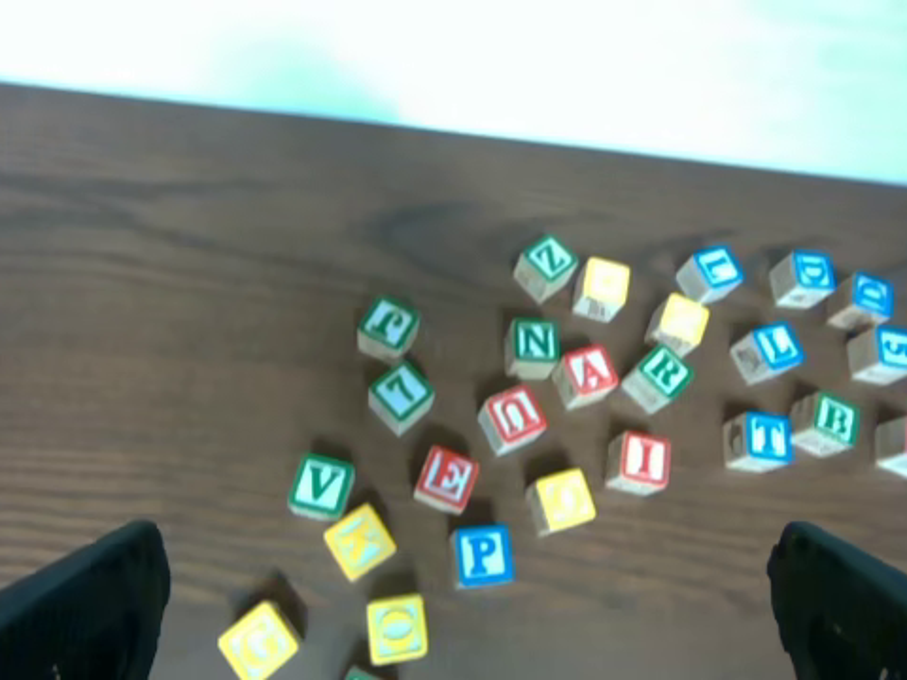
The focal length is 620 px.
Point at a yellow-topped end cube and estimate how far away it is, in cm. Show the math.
Pixel: (397, 633)
Opposite edges: (369, 632), (426, 626)
Span in the image = √((426 − 369)² + (632 − 626)²) = 57 px
True span ≈ 3.0 cm
Distance = focal length × true span / span in the image = 620 × 3.0 / 57 = 32.6 cm
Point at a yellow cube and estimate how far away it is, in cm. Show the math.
Pixel: (359, 541)
Opposite edges: (336, 558), (385, 525)
Span in the image = √((385 − 336)² + (558 − 525)²) = 59 px
True span ≈ 3.1 cm
Distance = focal length × true span / span in the image = 620 × 3.1 / 59 = 32.6 cm
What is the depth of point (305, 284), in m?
0.42
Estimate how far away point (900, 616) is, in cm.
6.8
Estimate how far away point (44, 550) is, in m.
0.34
